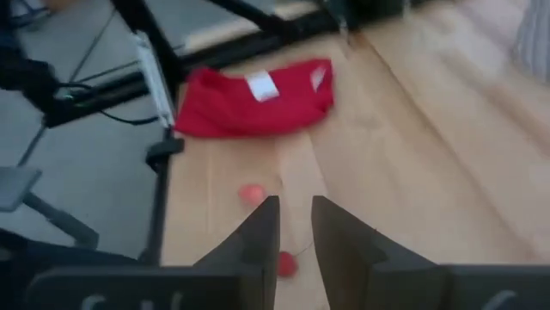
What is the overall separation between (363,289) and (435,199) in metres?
0.246

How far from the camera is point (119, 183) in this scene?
157.7 cm

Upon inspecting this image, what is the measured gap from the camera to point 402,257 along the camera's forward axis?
6.2 centimetres

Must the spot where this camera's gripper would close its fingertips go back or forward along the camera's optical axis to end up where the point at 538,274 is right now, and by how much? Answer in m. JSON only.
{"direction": "back", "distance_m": 0.074}

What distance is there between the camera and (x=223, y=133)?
38.8 cm

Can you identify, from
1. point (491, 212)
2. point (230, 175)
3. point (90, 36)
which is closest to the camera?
point (491, 212)

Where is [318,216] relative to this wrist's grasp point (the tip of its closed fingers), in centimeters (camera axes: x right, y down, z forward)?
(0.5, 0.2, -1.4)

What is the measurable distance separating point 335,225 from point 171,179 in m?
0.335

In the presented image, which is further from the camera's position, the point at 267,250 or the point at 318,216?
the point at 318,216

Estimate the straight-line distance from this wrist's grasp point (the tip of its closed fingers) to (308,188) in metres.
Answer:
0.207

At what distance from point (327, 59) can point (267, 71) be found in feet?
0.317

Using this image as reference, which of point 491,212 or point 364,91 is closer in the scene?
point 491,212

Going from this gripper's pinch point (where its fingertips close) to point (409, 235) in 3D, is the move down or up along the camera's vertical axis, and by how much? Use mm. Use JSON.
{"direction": "down", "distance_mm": 54}

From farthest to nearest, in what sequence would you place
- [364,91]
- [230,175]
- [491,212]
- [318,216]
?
[364,91] > [230,175] > [491,212] > [318,216]

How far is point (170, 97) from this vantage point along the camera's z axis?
47.1 cm

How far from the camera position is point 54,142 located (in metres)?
2.053

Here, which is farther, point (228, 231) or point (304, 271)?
point (228, 231)

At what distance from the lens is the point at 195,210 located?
1.098 ft

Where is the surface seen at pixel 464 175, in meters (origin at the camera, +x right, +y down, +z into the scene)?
(0.191, 0.019, 0.275)

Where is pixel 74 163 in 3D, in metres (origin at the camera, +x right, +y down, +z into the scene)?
(-1.307, 0.044, 1.823)

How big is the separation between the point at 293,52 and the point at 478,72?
273 mm

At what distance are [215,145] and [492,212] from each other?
1.054ft

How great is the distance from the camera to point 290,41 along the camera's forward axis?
495 millimetres

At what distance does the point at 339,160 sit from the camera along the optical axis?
32.4 cm

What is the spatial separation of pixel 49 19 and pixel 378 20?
216.09 inches

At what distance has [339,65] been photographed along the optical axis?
0.432m

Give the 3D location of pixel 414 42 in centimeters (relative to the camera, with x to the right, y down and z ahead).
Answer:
(21.5, -17.2, 41.9)
